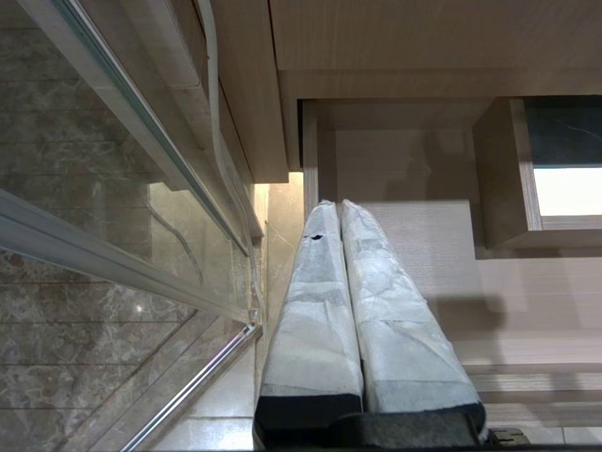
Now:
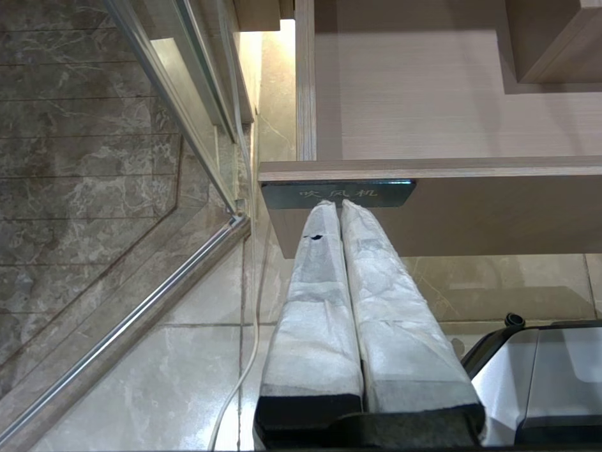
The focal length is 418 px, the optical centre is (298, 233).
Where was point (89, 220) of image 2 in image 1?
[120, 324]
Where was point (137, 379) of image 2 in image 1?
out of view
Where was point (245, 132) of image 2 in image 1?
[256, 245]
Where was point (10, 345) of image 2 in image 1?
[56, 437]
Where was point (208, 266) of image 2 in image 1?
[225, 366]
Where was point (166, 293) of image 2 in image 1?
[190, 393]
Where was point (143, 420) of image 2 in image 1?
out of view
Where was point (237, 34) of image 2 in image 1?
[256, 192]
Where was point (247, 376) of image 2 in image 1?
out of view
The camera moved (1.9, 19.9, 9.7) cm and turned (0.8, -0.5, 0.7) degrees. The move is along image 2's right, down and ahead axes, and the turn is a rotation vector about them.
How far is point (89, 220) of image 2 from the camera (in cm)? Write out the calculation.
In image 1: (120, 324)
Lens distortion: small
With the camera's turn undone = (120, 324) rotated by (-0.8, 0.5, -0.7) degrees = (125, 332)
Parallax in y = 332 - 220 = 112 px
Pixels from centre = 332 - 233 = 99 px
Depth = (focal length × move down - pixels from centre × move ahead) / parallax = (418 × 19.9 - 99 × 9.7) / 112 = (8318.2 - 960.3) / 112 = 7357.9 / 112 = 65.7 cm
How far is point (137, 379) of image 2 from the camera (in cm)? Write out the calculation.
In image 1: out of view, so can't triangulate
Depth ≈ 61.1 cm
